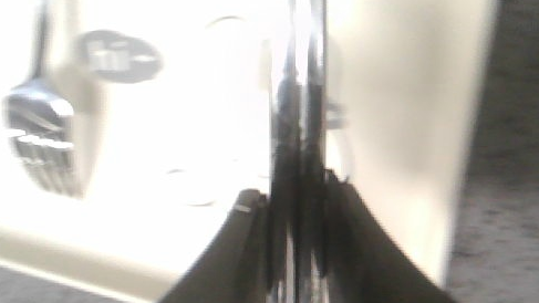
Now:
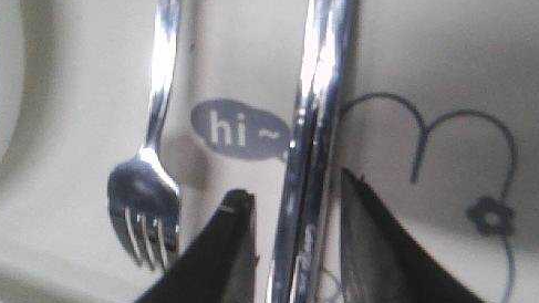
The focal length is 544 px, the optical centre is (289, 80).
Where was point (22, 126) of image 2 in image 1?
out of view
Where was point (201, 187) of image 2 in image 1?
[90, 110]
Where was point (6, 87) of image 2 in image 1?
out of view
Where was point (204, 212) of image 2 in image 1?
[93, 133]
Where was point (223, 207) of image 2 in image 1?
on the gripper
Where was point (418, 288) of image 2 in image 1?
on the gripper
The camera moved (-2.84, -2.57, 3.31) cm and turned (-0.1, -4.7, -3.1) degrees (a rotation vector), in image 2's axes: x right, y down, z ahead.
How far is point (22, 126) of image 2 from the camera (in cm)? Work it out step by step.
In image 1: out of view, so can't triangulate
Estimated depth ≈ 18.1 cm
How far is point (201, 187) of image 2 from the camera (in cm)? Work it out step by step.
In image 1: (90, 110)
Lens distortion: small
With the camera's turn undone = (90, 110) rotated by (0.1, 4.7, 3.1) degrees = (138, 99)
Disparity in y = 99 - 187 = -88 px
Pixels from centre = 99 - 80 = 19 px
Depth = (focal length × move down - pixels from centre × move ahead) / disparity = (544 × (-2.57) - 19 × 3.31) / (-88) = (-1398.08 - 62.89) / (-88) = -1460.97 / (-88) = 16.6 cm
